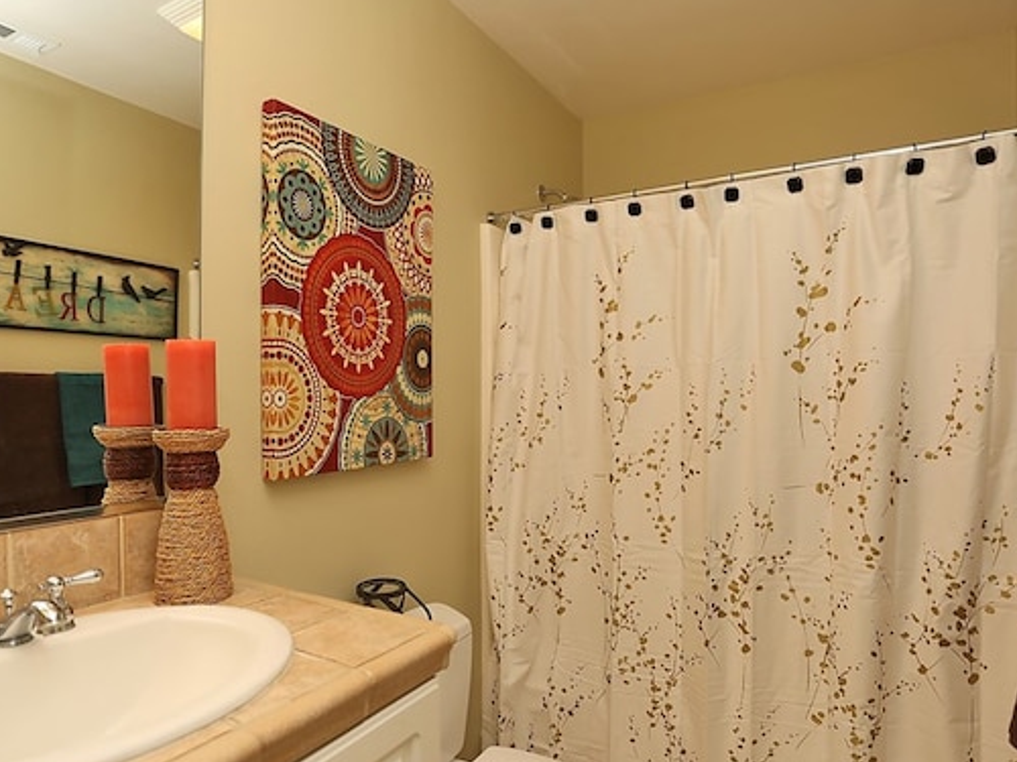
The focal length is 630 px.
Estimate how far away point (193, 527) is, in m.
1.026
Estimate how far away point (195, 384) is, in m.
1.033
